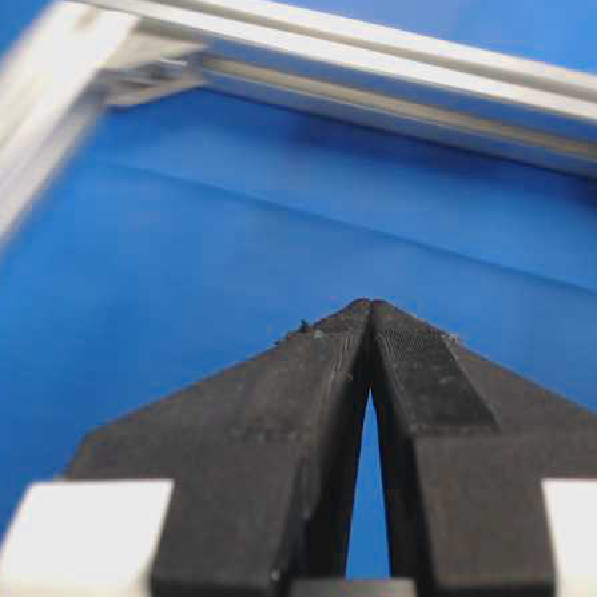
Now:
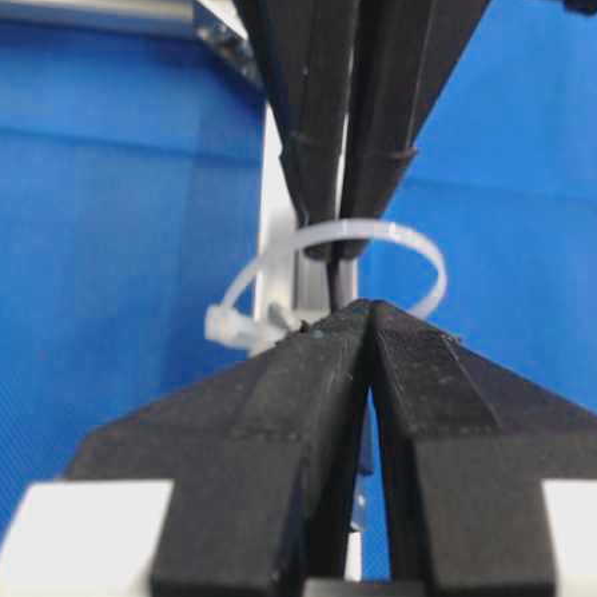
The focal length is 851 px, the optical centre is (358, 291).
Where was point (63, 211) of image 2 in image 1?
[501, 340]
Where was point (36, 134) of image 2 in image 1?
[473, 259]
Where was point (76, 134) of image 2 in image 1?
[508, 264]
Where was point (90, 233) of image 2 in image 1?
[526, 365]
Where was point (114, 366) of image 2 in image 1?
hidden
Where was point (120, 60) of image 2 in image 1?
[544, 196]
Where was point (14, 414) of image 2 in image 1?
hidden
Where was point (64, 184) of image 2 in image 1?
[501, 313]
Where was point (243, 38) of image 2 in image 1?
out of view
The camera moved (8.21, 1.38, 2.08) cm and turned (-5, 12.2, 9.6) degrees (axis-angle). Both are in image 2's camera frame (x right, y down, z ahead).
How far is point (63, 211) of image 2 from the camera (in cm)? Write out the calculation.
Same point in image 1: (501, 340)
Lens distortion: small
Corrected for the turn = (501, 340) rotated by (5, -12.2, -9.6) degrees = (319, 256)
Shift in x = 319 − 63 = 256 px
Pixels from centre = 319 − 358 = -39 px
Depth = (focal length × move right − pixels from centre × move ahead) ÷ shift = (851 × 8.21 − (-39) × 2.08) ÷ 256 = (6986.71 − (-81.12)) ÷ 256 = 7067.83 ÷ 256 = 27.6 cm
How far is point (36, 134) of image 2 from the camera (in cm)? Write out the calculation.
Same point in image 1: (473, 259)
Lens distortion: small
Corrected for the turn = (473, 259) rotated by (5, -12.2, -9.6) degrees = (279, 181)
Shift in x = 279 − 36 = 243 px
Pixels from centre = 279 − 358 = -79 px
Depth = (focal length × move right − pixels from centre × move ahead) ÷ shift = (851 × 8.21 − (-79) × 2.08) ÷ 243 = (6986.71 − (-164.32)) ÷ 243 = 7151.03 ÷ 243 = 29.4 cm
